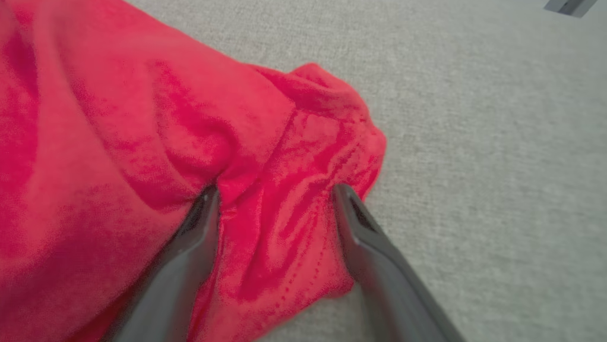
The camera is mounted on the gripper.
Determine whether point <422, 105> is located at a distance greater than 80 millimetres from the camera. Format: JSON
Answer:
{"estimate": true}
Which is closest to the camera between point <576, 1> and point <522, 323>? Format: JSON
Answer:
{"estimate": "point <522, 323>"}
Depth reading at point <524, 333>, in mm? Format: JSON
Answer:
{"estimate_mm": 76}
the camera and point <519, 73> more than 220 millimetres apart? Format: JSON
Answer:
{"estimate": false}
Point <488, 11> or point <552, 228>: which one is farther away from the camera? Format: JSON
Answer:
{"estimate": "point <488, 11>"}
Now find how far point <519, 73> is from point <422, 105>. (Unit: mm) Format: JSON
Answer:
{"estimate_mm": 57}
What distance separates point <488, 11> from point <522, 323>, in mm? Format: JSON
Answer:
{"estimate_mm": 163}
